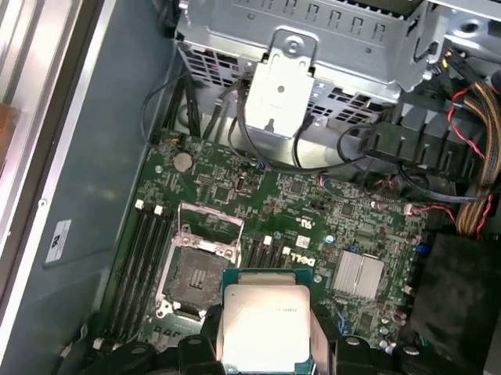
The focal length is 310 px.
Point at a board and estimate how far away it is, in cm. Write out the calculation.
Pixel: (287, 208)
Endpoints: (140, 173), (405, 282)
Span in the image = sqrt((405 - 140)**2 + (282 - 173)**2) = 287 px
True span ~ 30.4 cm
Depth = focal length * true span / span in the image = 310 * 30.4 / 287 = 32.8 cm
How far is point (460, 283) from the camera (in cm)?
25.1
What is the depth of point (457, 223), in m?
0.277
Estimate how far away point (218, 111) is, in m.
0.348
